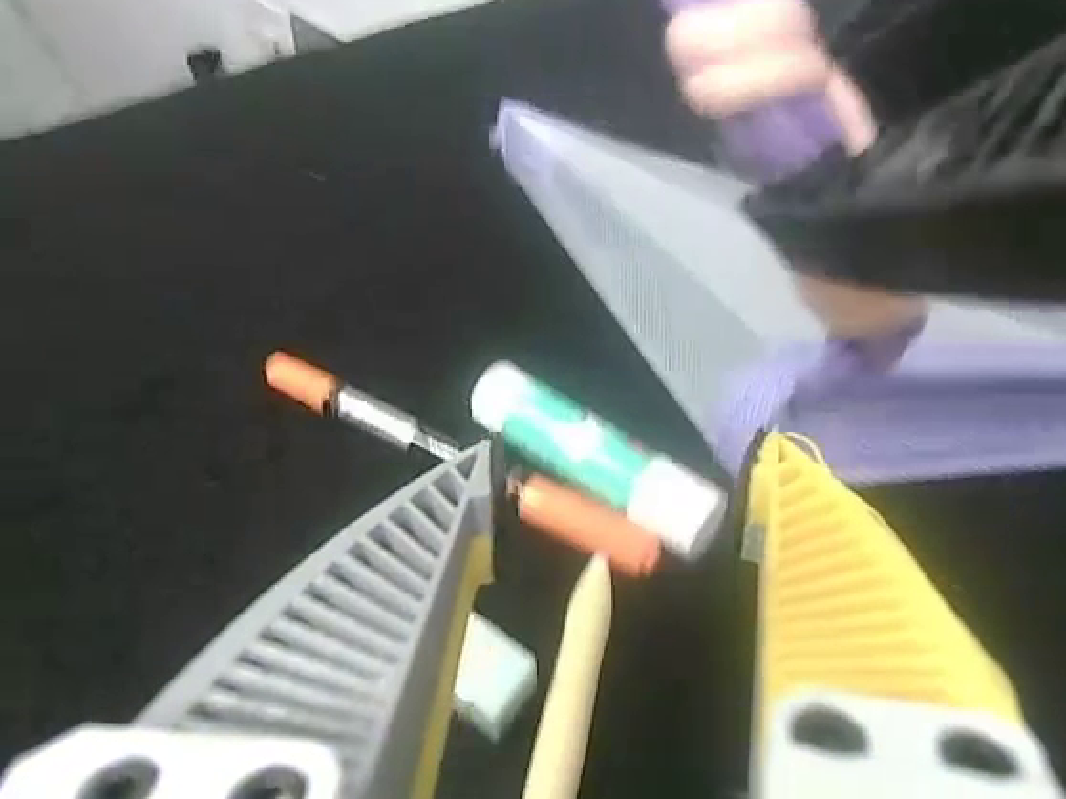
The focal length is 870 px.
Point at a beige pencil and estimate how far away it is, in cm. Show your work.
Position in the image: (568, 685)
Endpoints: (553, 675), (599, 686)
Size in the image = sqrt((599 - 553)^2 + (686 - 675)^2) = 47 px
Real size ≈ 1.2 cm
Distance from the camera = focal length * real size / size in the image = 870 * 1.2 / 47 = 22.2 cm
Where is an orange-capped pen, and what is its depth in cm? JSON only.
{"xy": [365, 415], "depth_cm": 28.0}
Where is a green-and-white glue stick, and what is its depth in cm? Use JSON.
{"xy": [591, 455], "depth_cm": 25.7}
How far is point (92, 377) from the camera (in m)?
0.297
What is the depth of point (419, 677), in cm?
8.8
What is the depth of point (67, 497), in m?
0.259
